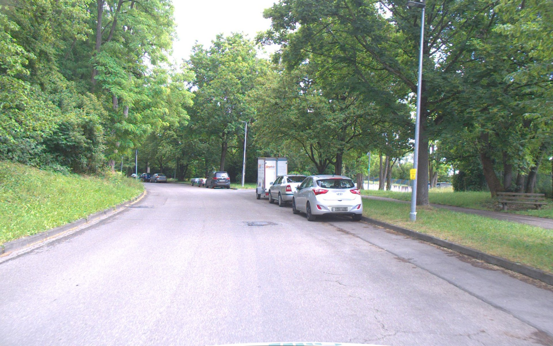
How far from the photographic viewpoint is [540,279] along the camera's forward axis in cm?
695

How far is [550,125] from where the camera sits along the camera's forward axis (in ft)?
32.6

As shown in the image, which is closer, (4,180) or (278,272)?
(278,272)

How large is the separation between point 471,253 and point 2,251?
8.57 metres

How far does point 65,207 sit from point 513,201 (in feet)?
65.9

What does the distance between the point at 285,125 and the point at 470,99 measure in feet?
53.6

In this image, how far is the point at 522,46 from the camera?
904 cm

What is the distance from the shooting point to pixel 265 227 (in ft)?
43.8

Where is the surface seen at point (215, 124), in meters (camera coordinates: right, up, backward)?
(-6.81, 4.49, -48.43)

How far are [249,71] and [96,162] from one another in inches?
1099

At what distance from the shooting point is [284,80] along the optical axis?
79.8ft

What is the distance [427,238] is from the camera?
10853 mm

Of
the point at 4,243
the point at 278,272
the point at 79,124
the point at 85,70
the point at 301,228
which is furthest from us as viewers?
the point at 85,70

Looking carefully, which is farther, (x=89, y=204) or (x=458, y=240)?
(x=89, y=204)

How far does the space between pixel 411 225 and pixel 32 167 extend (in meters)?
14.8

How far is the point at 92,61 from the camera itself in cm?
2473

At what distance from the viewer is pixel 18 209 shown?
11.7 metres

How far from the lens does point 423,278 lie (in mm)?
7053

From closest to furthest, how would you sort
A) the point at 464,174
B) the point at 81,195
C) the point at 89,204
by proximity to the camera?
the point at 89,204
the point at 81,195
the point at 464,174

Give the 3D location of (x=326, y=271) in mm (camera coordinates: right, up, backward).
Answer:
(730, -1549, -7503)

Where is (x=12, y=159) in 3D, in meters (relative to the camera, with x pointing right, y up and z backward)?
(-10.51, 0.39, -18.21)

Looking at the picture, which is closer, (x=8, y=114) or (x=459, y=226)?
(x=459, y=226)

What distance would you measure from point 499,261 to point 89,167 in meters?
22.1
